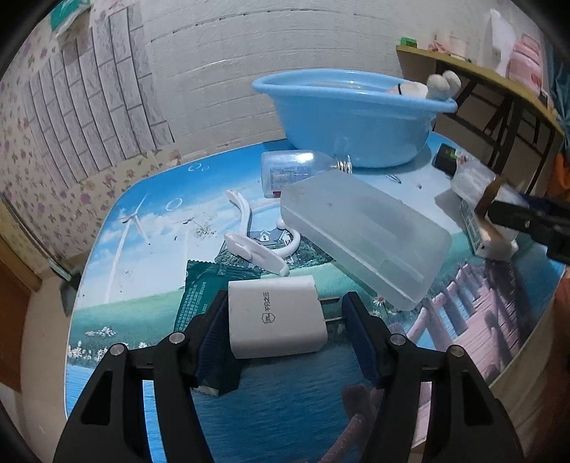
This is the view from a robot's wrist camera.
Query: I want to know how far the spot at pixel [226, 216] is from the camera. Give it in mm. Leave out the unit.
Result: 193
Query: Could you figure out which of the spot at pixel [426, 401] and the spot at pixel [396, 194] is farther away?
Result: spot at pixel [396, 194]
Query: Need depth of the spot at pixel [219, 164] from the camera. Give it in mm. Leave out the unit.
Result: 265
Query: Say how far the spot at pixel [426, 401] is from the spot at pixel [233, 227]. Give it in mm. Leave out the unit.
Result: 189
